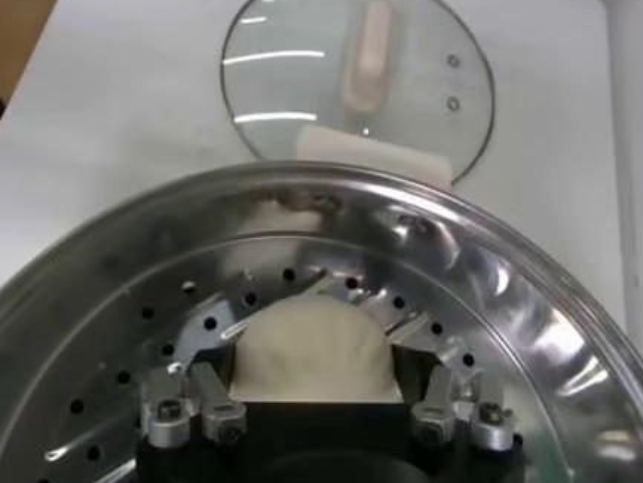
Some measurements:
Input: What's the spatial distance between the spot at pixel (275,48) and the baozi at (312,348)?
Output: 14.1 inches.
Input: Distance from the spot at pixel (106,226) to the spot at pixel (572,98)?
Output: 20.9 inches.
Input: What's the distance to the spot at pixel (572,98) from the camera position?
Output: 21.6 inches.
Input: How far apart, point to point, are the spot at pixel (628,385) and the spot at pixel (621,342)?
Output: 0.7 inches.
Input: Using depth, how far is the spot at pixel (562,333) from the spot at pixel (138,17)?
Output: 18.8 inches.
Input: Is the baozi at (312,348) nearer the camera than the spot at pixel (138,17), or is it the reverse?
Output: The baozi at (312,348).
Input: Need the farther of the spot at pixel (628,385) and the spot at pixel (275,48) from the camera.
Output: The spot at pixel (275,48).
